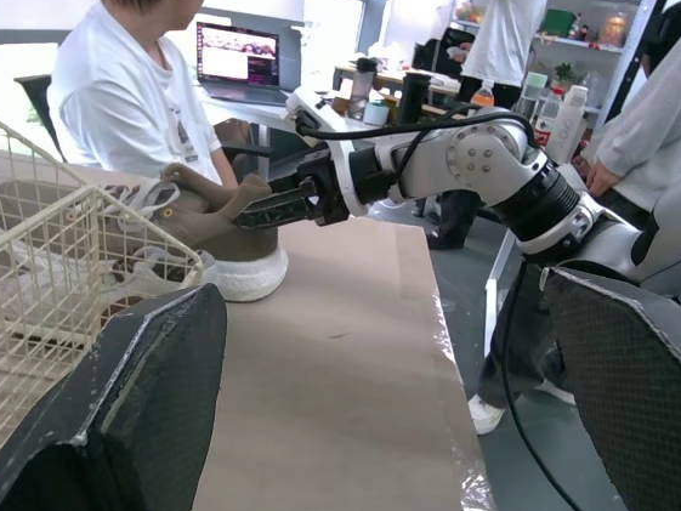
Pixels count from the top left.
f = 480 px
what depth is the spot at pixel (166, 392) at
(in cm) 6.7
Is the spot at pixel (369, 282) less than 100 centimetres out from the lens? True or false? True.
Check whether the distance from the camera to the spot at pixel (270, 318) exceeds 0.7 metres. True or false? False.
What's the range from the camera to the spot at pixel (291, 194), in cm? 40.3
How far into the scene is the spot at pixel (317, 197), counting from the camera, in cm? 39.9
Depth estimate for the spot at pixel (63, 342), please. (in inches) 13.8
